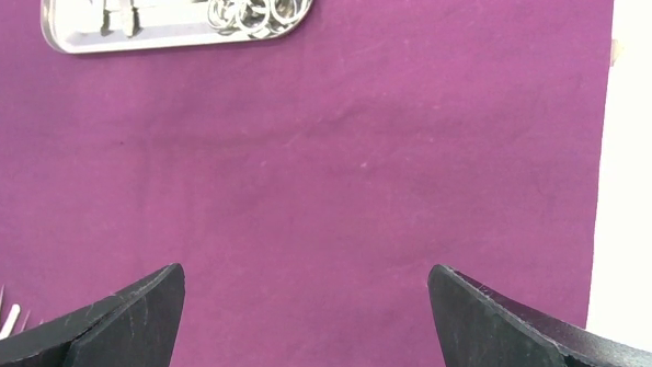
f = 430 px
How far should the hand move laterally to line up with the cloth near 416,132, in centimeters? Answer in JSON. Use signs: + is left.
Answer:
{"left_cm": -6.9}
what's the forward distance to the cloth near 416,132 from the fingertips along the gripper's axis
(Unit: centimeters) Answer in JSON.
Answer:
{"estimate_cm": 13.8}
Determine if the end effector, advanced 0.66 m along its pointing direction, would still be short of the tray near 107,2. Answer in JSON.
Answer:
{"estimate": false}
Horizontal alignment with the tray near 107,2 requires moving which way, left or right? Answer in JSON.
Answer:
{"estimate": "left"}
